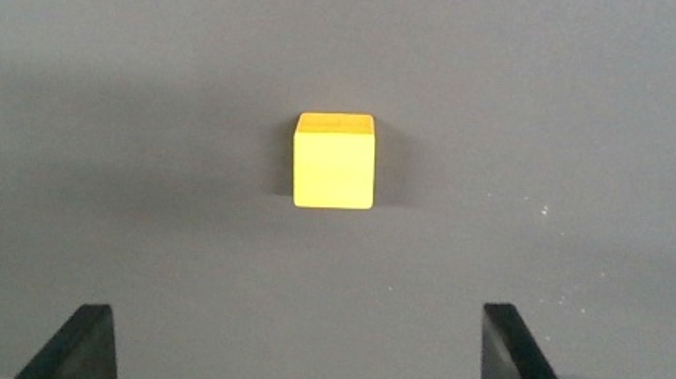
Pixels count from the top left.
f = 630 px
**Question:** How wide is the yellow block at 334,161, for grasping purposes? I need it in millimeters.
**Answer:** 54

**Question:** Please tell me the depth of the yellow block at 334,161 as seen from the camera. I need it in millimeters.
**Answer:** 399

